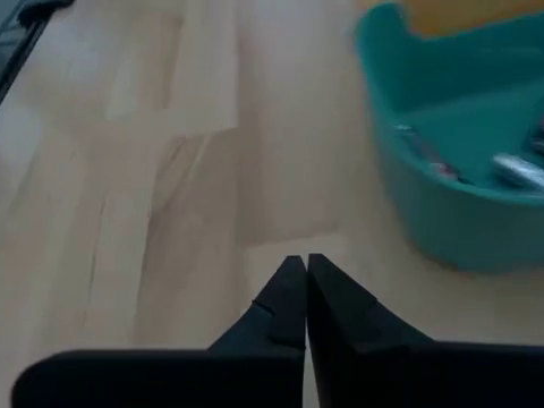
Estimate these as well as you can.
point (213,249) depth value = 17.1cm.
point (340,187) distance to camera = 17.7cm.
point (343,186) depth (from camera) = 17.7cm.
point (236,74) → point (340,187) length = 11.9cm.
